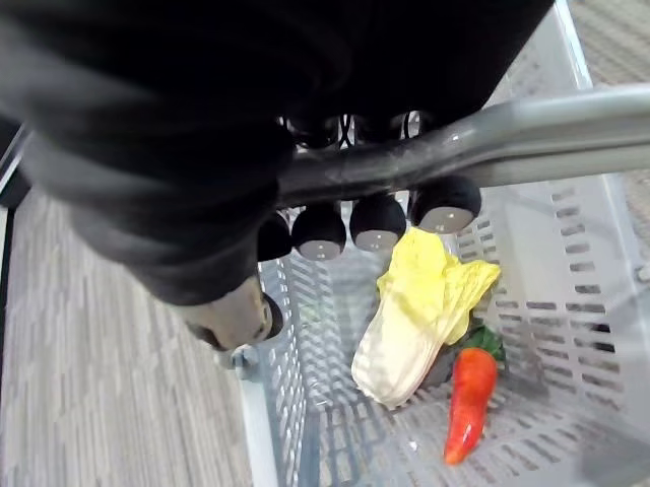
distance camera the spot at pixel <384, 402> approx. 309mm
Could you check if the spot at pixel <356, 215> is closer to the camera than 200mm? yes
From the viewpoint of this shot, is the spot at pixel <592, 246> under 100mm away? no
